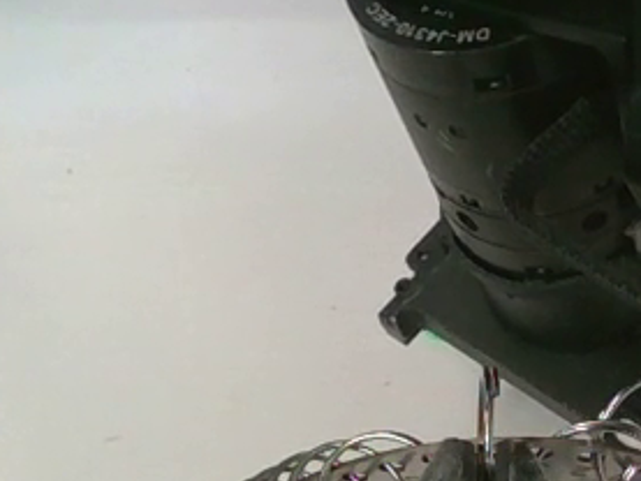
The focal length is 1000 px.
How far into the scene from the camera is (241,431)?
1.131 ft

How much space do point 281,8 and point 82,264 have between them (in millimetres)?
162

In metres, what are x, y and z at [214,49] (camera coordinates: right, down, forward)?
(-0.044, -0.082, 0.457)

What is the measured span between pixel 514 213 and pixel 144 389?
7.77 inches

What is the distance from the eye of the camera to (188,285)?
1.251 ft

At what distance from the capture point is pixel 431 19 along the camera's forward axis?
0.172 m

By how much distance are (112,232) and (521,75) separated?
0.251 metres

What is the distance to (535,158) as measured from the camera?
183 millimetres

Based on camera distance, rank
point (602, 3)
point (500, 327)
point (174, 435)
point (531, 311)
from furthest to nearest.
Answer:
point (174, 435)
point (500, 327)
point (531, 311)
point (602, 3)

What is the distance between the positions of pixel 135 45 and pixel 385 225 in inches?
5.49

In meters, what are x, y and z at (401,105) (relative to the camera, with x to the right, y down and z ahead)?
(0.016, -0.025, 0.191)

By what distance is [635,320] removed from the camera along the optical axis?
0.229 m

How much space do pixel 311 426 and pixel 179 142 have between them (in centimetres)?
13.9

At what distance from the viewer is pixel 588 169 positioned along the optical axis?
18.9 centimetres

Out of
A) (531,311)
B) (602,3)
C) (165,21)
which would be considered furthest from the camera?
(165,21)

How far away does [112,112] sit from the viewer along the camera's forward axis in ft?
1.418

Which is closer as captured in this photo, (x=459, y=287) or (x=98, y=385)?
(x=459, y=287)

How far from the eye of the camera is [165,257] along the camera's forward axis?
1.275 ft

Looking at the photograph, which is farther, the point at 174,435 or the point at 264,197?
the point at 264,197

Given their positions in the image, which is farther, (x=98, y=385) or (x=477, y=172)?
(x=98, y=385)

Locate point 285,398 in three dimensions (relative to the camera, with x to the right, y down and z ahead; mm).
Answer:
(-11, 56, 353)

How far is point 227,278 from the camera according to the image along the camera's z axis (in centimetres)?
38.4

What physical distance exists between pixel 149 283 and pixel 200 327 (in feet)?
0.089
